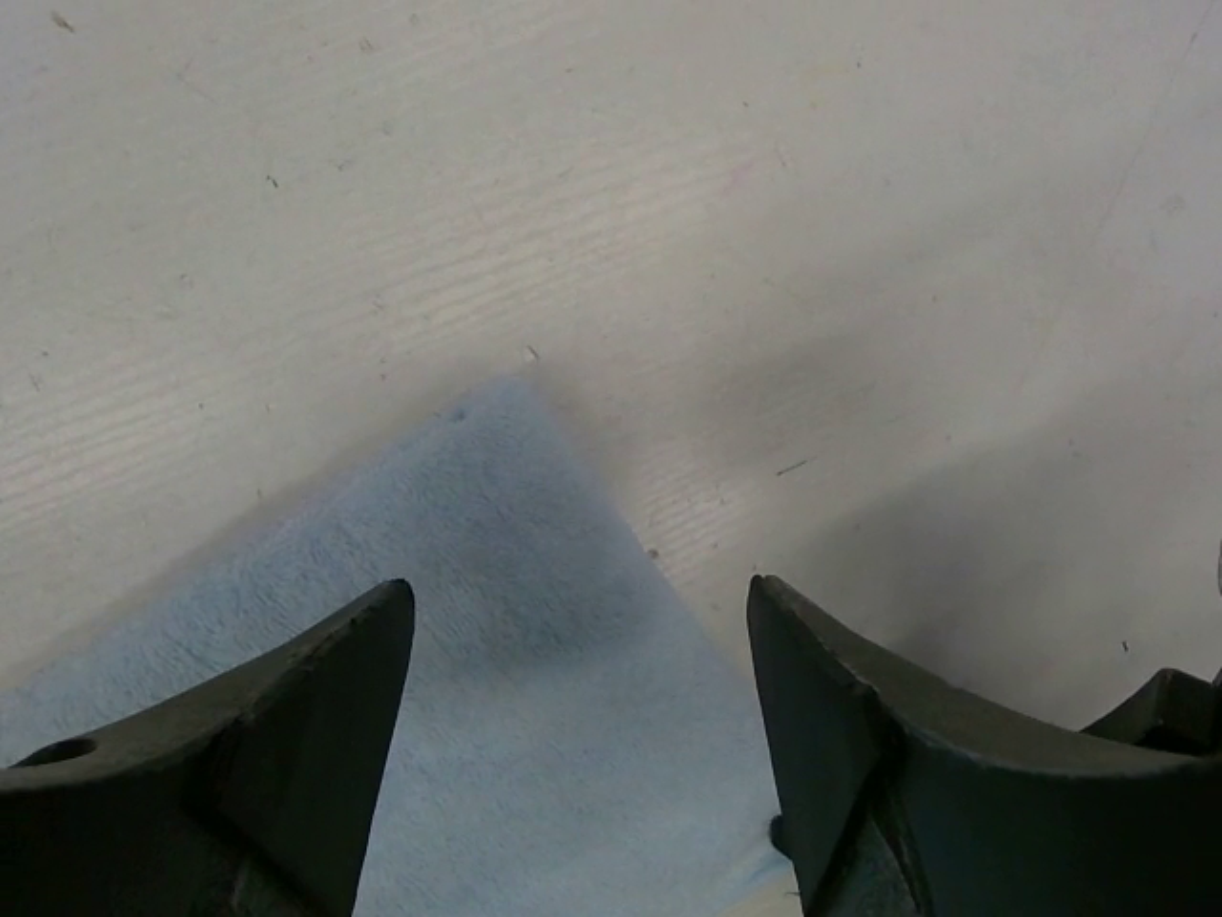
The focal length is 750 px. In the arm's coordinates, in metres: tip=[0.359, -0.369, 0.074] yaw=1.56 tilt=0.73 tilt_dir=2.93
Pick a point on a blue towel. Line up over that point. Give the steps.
Blue towel: pixel (579, 763)
Going straight down, the gripper lands at: (552, 526)
Gap right in the image ≈ 0.007 m
Gap up in the image ≈ -0.072 m
Image right, in the arm's axes = (cos(yaw), sin(yaw)) = (cos(1.56), sin(1.56)) = (0.011, 1.000)
Image up, in the arm's axes = (-sin(yaw), cos(yaw)) = (-1.000, 0.011)
Move = gap right × image right + gap up × image up = 0.007 × (0.011, 1.000) + (-0.072) × (-1.000, 0.011) = (0.072, 0.006) m
Goal = tip + move = (0.359, -0.369) + (0.072, 0.006) = (0.431, -0.363) m
Distance to move = √(0.072² + 0.006²) = 0.072 m
Lined up to begin with (within 0.02 m)? 0.072 ≥ 0.02, so no
